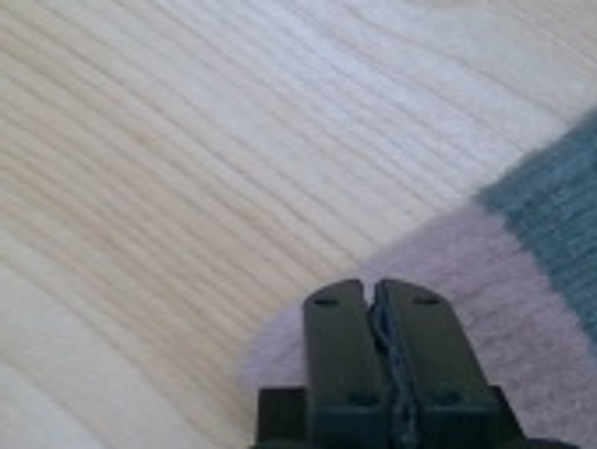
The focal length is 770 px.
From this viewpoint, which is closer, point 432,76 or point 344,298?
point 344,298

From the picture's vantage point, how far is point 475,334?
0.14 metres

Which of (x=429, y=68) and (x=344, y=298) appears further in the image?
(x=429, y=68)

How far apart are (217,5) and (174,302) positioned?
0.06 m

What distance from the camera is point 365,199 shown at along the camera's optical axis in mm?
151

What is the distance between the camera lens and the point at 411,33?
0.527 feet

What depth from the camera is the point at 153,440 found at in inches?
5.57

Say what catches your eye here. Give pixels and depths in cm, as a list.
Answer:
- pink cuff [566, 344]: 13.9 cm

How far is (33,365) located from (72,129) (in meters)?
0.05

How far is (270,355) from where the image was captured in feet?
0.47

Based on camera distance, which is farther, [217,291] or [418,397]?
[217,291]

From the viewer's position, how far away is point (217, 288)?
14.9cm

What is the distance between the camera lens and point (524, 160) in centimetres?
15.0

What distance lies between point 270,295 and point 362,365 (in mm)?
65

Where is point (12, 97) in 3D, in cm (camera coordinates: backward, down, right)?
(-16.5, -2.7, -6.0)

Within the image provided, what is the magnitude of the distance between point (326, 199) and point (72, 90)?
0.06 m

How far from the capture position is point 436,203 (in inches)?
5.89

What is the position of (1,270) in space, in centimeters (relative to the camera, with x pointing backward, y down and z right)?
(-15.4, 0.9, -5.9)
